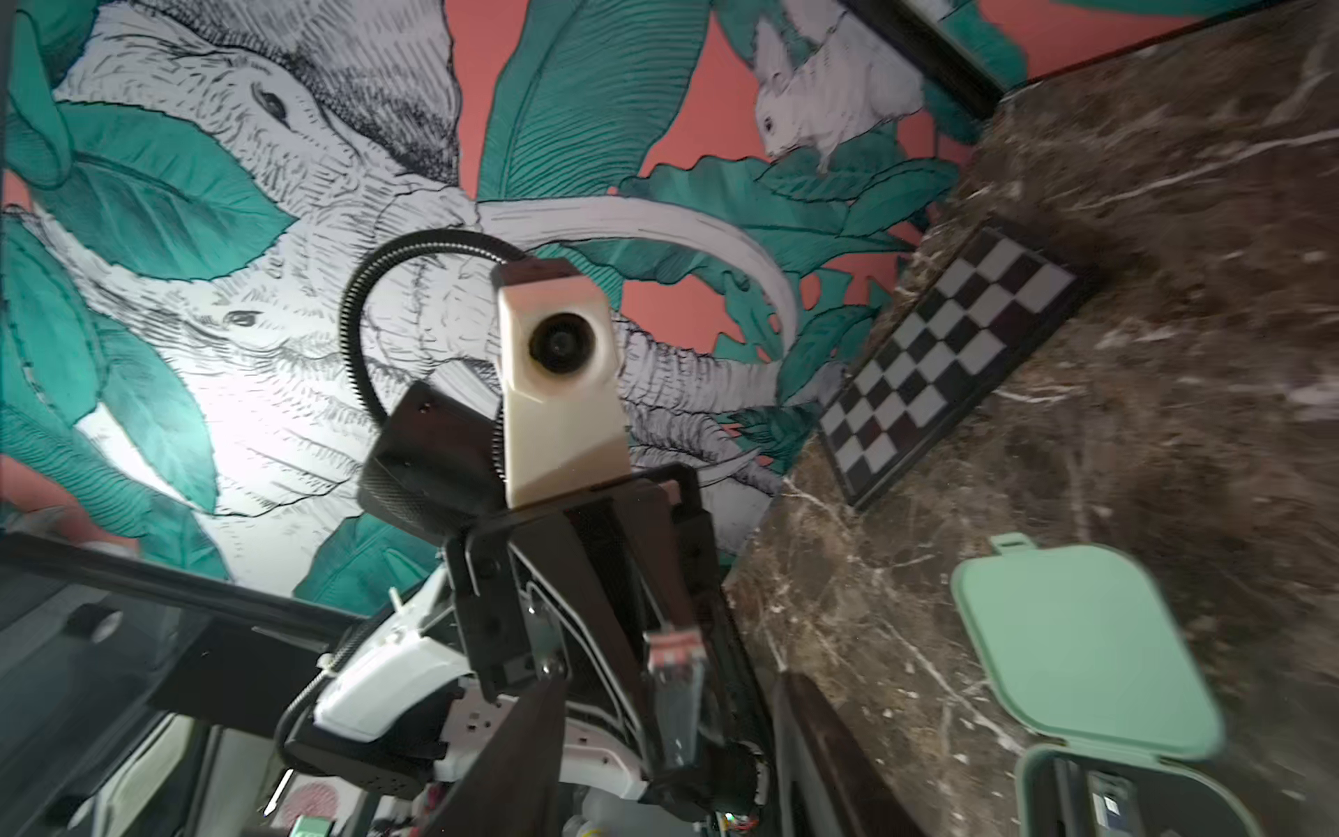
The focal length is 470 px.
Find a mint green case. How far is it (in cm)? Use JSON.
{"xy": [1071, 626], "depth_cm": 27.6}
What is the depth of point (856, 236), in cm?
64.6
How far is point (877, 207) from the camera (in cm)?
63.8
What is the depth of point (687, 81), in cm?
55.4
